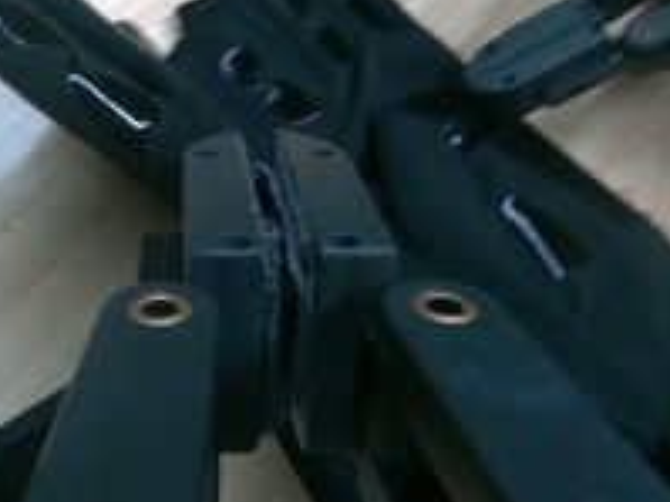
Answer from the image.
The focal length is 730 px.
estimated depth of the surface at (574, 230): 0.231 meters
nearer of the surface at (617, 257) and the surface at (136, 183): the surface at (136, 183)
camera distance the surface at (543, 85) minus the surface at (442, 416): 0.159 meters
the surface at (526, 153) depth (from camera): 0.244 meters
